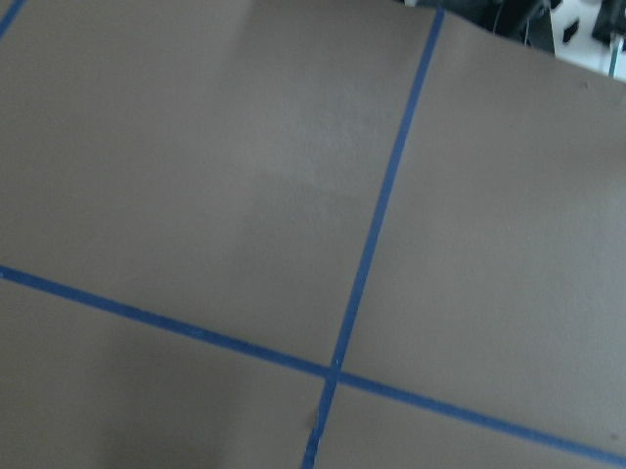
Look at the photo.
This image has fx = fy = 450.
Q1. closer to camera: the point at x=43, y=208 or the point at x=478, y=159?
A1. point at x=43, y=208

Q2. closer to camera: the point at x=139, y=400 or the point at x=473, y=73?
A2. point at x=139, y=400

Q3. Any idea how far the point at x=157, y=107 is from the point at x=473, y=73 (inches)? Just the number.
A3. 13

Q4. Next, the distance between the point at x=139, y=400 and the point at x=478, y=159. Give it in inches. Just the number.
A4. 15

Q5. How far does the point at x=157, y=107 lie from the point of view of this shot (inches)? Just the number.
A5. 17

